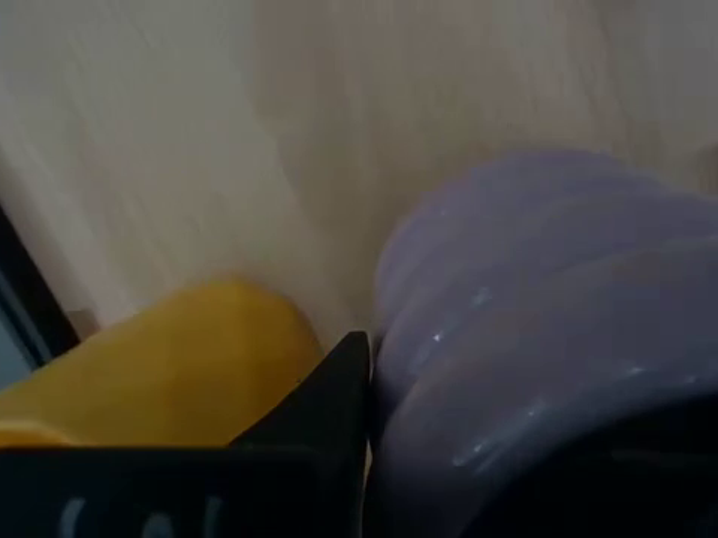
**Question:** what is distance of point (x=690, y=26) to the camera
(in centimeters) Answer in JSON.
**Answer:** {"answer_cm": 16.3}

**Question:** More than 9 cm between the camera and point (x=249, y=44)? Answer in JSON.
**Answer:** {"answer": true}

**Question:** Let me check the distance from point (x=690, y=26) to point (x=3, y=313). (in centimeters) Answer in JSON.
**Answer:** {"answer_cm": 31.8}

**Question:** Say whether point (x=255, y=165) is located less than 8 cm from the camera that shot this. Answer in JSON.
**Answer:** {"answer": false}

